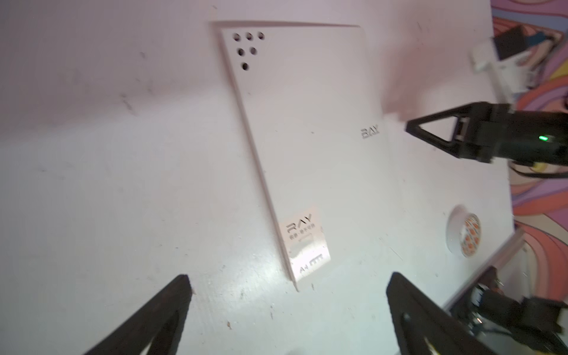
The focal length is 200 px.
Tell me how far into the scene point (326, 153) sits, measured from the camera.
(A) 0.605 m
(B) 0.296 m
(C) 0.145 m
(B)
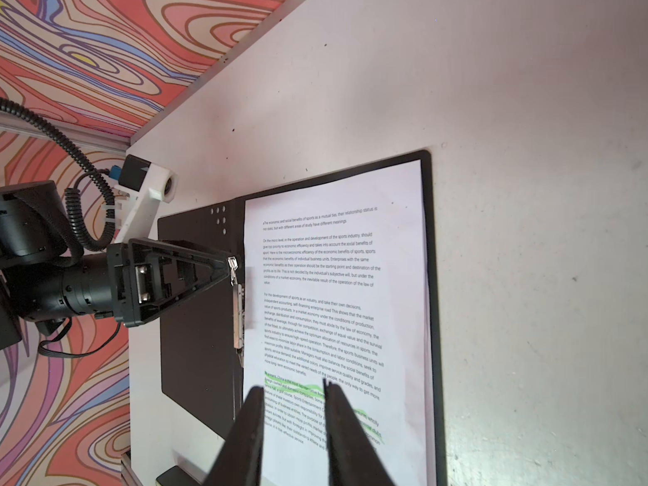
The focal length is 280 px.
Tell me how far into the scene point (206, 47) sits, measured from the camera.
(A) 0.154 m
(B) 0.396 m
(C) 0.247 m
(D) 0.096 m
(B)
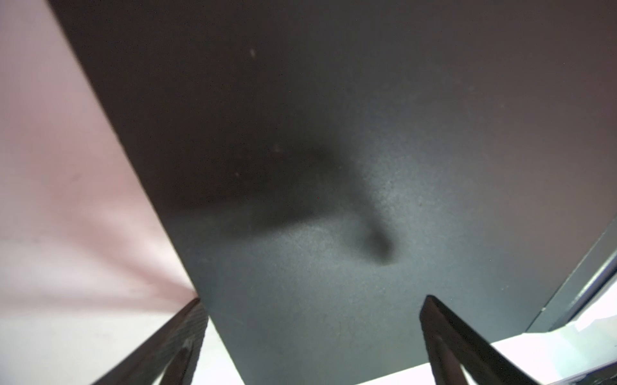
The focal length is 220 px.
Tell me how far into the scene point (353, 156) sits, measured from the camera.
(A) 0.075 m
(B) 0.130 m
(A)
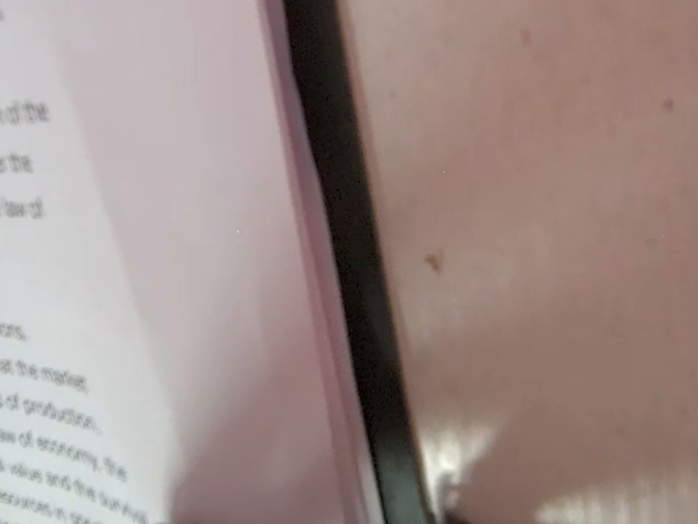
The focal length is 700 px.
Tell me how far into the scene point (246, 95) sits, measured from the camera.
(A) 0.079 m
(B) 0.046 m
(A)
